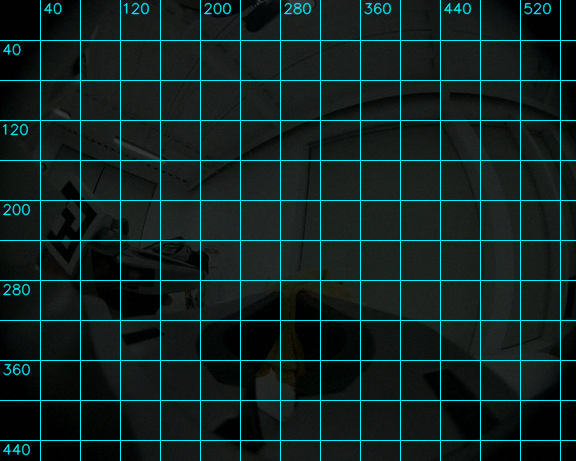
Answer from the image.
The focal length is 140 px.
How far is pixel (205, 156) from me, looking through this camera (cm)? 246 centimetres
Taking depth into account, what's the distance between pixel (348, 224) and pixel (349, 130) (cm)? 112 centimetres
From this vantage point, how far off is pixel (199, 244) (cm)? 249 centimetres
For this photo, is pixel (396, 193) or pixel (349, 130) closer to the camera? pixel (396, 193)
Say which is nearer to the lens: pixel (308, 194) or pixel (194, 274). pixel (194, 274)
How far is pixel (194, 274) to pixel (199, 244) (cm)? 293 centimetres
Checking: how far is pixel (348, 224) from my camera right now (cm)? 113 centimetres
